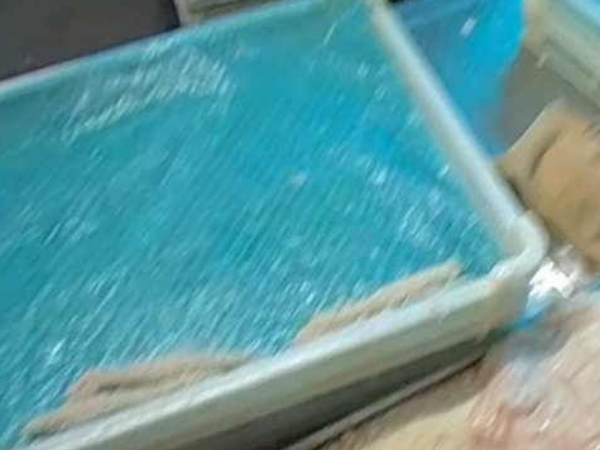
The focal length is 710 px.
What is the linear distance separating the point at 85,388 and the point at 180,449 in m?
0.09

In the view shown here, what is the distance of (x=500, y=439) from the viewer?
0.52m

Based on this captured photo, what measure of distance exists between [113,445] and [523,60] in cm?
69.4

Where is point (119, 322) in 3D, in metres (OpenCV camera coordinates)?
(-0.145, 0.081, 0.590)

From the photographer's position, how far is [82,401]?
542 millimetres

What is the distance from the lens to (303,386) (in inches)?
21.15

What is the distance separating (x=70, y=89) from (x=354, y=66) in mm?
279

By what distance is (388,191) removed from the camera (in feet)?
2.08

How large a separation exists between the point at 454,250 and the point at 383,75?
8.11 inches

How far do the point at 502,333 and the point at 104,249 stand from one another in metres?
0.35

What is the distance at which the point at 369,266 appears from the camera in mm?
596

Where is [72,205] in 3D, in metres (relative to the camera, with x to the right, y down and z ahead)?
(-0.204, -0.016, 0.676)

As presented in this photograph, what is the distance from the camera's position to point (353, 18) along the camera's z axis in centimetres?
74.0

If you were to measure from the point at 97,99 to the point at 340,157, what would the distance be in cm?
24.9

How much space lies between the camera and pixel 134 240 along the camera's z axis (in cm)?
63.5

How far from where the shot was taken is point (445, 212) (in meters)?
0.61

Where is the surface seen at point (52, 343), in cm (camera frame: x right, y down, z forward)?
(-19.8, 9.7, 59.0)

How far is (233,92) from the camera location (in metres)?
0.72
